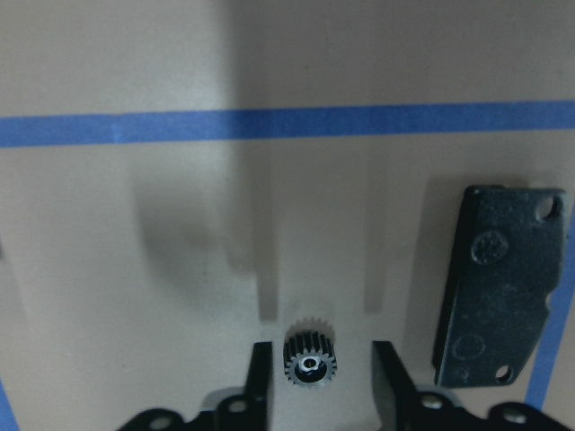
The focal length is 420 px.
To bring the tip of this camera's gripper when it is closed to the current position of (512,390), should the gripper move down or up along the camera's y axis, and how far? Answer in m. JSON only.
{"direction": "down", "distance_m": 0.023}

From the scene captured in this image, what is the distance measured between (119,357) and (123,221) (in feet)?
0.202

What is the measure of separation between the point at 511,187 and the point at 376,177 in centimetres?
5.1

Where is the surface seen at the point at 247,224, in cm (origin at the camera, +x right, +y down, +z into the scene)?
(-1.5, 0.2, 15.2)

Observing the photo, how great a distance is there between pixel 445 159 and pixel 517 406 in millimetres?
81

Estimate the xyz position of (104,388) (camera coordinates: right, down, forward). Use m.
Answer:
(-0.078, 0.073, 0.176)

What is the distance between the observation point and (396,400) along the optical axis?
119 mm

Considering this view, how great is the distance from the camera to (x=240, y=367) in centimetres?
17.7

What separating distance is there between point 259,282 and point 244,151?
0.170 feet

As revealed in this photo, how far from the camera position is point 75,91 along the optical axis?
131 mm

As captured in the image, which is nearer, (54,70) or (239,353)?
(54,70)

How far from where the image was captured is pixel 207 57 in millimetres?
130

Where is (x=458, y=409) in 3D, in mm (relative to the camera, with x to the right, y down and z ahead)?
(45, 52, 112)

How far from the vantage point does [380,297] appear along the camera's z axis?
0.552 ft

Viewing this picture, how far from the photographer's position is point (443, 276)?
16.6 centimetres

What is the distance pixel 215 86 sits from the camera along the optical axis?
0.133 metres

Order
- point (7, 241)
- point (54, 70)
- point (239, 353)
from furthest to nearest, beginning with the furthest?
point (239, 353) → point (7, 241) → point (54, 70)

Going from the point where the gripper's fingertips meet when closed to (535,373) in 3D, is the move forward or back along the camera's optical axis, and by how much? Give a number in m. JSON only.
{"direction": "forward", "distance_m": 0.030}

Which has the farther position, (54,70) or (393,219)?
(393,219)

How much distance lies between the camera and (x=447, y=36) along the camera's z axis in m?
0.132

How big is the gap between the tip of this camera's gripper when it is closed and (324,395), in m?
0.035

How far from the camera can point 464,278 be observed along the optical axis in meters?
0.156

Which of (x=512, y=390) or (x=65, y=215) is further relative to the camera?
(x=512, y=390)

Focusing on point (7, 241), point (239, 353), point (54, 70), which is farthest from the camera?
point (239, 353)

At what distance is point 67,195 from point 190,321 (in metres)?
0.066

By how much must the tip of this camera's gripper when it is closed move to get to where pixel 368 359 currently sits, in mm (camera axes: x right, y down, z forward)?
(22, 4, 20)
